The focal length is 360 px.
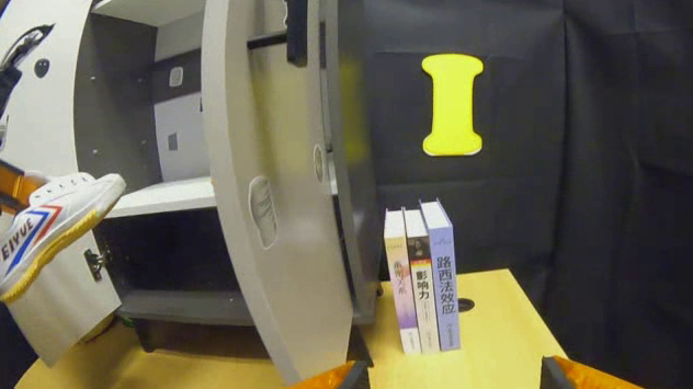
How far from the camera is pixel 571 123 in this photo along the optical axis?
2.721 feet

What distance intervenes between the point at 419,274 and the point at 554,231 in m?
0.681

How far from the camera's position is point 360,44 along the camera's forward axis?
0.588 meters

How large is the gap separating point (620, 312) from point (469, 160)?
2.073ft

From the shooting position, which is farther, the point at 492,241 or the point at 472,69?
the point at 492,241

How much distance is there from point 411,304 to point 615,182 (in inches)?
25.01

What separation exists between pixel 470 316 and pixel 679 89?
71.2 centimetres

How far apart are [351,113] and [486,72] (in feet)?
1.784

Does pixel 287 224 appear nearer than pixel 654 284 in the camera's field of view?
Yes

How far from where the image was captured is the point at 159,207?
49.3 centimetres

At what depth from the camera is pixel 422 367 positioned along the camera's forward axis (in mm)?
485

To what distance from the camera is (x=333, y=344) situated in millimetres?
326

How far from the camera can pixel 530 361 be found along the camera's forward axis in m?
0.438

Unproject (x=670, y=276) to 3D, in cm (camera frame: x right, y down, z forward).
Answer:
(69.9, 20.7, 50.5)

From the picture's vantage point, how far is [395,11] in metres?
0.782

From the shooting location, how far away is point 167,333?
0.663 m

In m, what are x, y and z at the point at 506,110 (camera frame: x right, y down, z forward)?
(0.412, -0.264, 0.841)

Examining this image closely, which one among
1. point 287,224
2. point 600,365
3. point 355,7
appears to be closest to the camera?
point 287,224

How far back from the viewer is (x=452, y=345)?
514mm

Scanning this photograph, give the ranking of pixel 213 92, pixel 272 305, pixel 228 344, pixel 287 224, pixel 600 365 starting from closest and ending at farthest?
pixel 213 92 < pixel 272 305 < pixel 287 224 < pixel 228 344 < pixel 600 365

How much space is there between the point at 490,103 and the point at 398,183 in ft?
1.127

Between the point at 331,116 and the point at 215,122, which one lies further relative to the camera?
the point at 331,116

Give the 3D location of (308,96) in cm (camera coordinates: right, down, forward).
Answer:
(-4.3, -11.1, 34.5)
